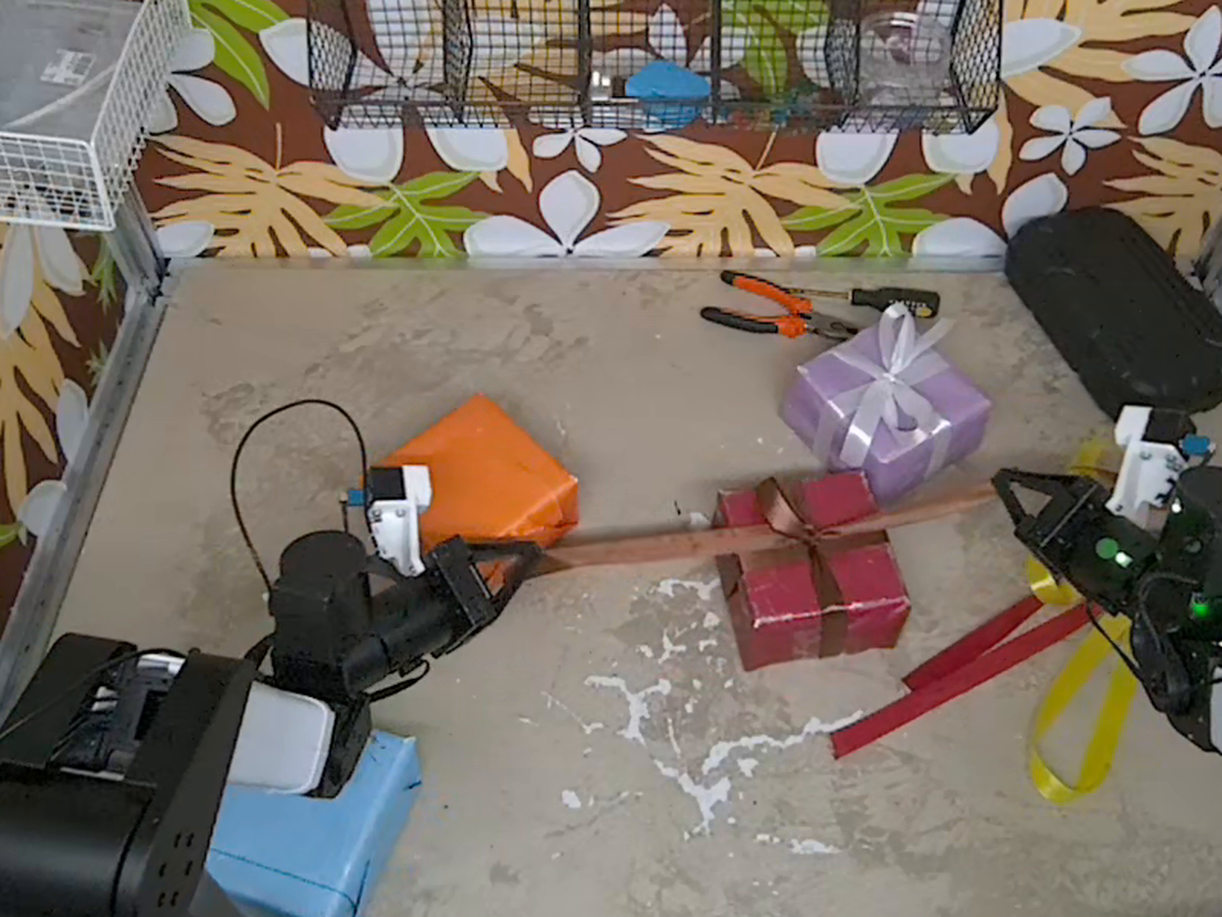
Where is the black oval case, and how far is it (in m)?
(1154, 343), 1.089 m
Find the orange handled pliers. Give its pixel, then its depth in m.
(802, 320), 1.161 m
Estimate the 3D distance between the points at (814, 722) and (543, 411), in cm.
39.9
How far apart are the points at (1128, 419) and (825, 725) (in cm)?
33.8
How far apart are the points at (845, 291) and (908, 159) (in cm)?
15.0
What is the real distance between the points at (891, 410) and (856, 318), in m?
0.198
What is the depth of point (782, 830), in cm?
85.9
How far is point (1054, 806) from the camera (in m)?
0.865
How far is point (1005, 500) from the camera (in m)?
0.874
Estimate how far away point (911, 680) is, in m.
0.935
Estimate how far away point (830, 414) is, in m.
1.023
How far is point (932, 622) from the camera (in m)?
0.965
